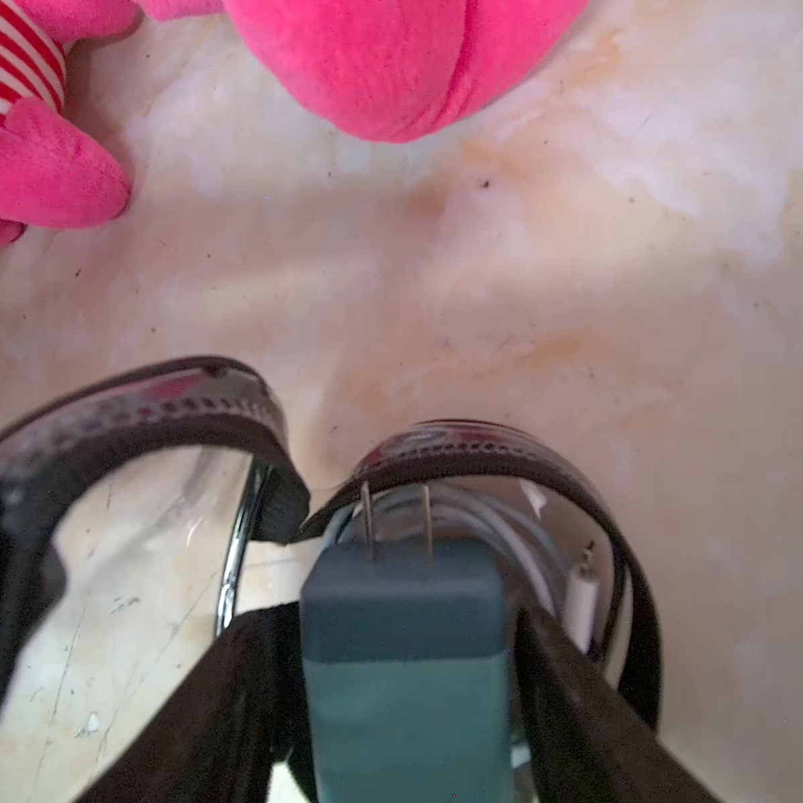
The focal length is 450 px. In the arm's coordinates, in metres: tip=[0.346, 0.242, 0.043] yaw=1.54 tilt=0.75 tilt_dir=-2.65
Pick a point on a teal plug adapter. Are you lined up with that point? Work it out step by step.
Teal plug adapter: at (405, 667)
Where the gripper would land if lowered straight down: (387, 651)
Offset right in the picture ~ 0.010 m
Offset up in the picture ~ 0.003 m
Picture right, in the arm's axes = (cos(yaw), sin(yaw)) = (cos(1.54), sin(1.54)) = (0.031, 1.000)
Picture up, in the arm's axes = (-sin(yaw), cos(yaw)) = (-1.000, 0.031)
Move = offset right * picture right + offset up * picture up = 0.010 * (0.031, 1.000) + 0.003 * (-1.000, 0.031) = (-0.003, 0.010) m
New position = tip + move = (0.346, 0.242) + (-0.003, 0.010) = (0.343, 0.252) m
Distance to move = sqrt((-0.003)**2 + 0.010**2) = 0.010 m
Lined up (within 0.02 m)? 0.010 < 0.02, so yes
